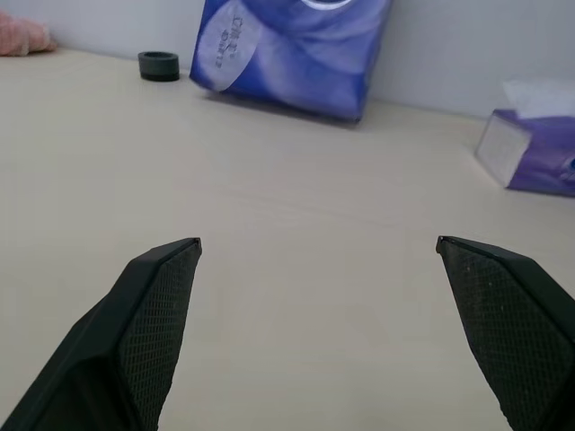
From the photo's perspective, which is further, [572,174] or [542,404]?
[572,174]

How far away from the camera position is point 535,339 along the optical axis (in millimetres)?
65

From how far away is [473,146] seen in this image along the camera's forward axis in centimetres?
47.5

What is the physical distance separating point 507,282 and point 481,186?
34.0 cm

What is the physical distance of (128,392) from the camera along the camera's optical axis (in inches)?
2.39

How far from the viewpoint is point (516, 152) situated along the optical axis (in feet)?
1.199

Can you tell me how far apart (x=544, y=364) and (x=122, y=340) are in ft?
0.242

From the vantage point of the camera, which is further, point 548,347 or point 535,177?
point 535,177

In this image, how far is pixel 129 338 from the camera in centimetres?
6.1

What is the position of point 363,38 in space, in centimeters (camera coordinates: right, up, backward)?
(10.1, 22.1, -44.0)

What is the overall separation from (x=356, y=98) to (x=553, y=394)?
1.419 ft

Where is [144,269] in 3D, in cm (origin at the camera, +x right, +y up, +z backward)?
(-2.9, -1.2, -7.4)

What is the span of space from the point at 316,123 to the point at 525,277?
1.413 feet

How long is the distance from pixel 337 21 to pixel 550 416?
0.477 meters

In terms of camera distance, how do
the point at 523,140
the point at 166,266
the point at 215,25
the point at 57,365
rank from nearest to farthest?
the point at 57,365 → the point at 166,266 → the point at 523,140 → the point at 215,25

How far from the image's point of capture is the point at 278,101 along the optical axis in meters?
0.482

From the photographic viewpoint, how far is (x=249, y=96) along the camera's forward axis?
1.621 feet

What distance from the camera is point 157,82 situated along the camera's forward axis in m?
0.570

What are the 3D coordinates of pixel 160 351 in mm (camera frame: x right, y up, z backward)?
(-25, -28, -73)

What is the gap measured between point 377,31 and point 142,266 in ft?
1.518

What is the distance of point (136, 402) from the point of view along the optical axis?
0.062m

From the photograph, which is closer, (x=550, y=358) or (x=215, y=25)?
(x=550, y=358)

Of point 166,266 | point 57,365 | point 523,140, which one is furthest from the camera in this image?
point 523,140
